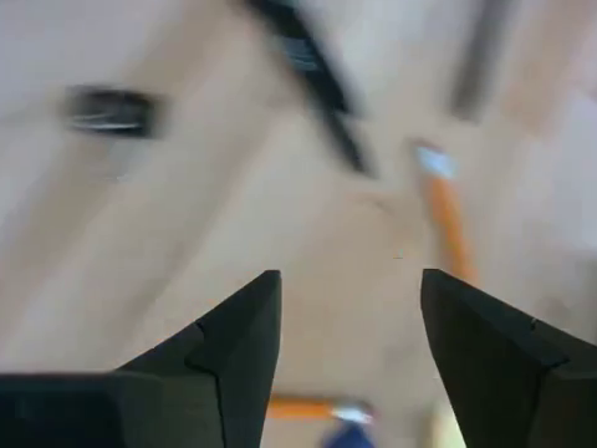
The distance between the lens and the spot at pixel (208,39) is 198 mm.
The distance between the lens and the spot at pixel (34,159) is 176 mm.
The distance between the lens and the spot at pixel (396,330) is 196 mm.
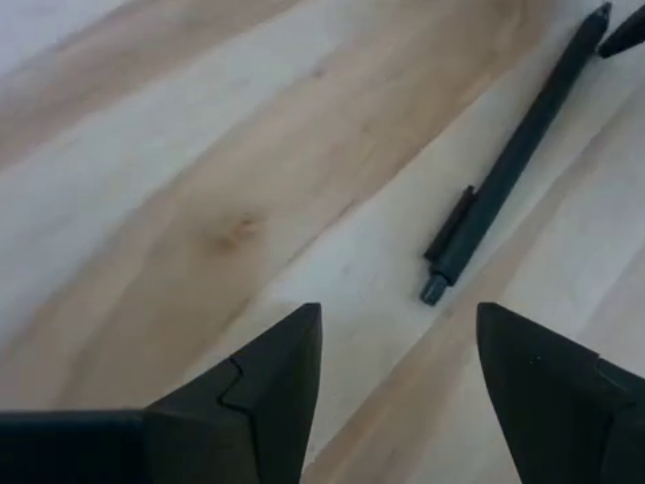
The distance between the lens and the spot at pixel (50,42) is 121 mm.
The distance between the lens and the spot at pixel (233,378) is 68 mm.
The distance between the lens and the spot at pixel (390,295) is 137 mm.
